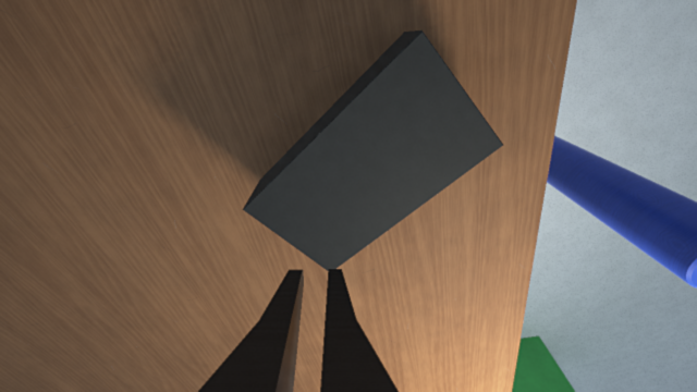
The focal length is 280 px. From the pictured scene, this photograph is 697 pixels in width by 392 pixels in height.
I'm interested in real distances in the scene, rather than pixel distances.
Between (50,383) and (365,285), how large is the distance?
581 millimetres

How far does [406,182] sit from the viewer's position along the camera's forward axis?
0.23 meters

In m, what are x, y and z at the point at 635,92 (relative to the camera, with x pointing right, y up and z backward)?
(1.151, 0.417, -1.118)

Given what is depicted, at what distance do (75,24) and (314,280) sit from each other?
1.096ft

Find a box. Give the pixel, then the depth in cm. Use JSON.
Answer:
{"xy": [374, 156], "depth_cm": 21.7}

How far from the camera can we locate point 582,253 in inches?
60.56

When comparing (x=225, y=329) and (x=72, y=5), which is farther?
(x=225, y=329)

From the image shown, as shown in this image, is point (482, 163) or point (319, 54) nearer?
point (319, 54)

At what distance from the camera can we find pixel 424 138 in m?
0.21

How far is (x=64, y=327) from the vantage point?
40.6 centimetres

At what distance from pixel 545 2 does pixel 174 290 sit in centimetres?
49.9

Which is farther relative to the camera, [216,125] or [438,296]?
[438,296]

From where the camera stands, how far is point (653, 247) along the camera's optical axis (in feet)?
1.25

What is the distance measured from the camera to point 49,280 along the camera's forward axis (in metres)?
0.36

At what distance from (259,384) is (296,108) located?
229 mm

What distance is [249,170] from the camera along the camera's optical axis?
0.941ft

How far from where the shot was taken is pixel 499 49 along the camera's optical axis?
0.23m

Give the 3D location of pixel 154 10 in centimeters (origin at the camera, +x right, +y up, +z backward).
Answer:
(-15.2, 14.5, -21.8)
